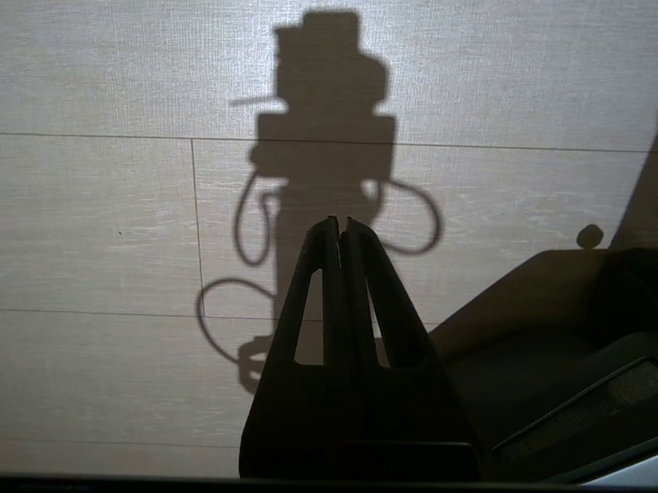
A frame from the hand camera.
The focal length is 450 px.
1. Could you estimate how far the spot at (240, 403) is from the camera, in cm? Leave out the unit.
53.9
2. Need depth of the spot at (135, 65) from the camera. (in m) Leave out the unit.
0.386
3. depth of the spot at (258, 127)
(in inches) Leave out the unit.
16.2
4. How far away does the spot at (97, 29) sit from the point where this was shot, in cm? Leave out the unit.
37.3
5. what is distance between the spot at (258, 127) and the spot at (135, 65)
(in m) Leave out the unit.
0.121
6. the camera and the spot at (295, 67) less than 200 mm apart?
Nope.
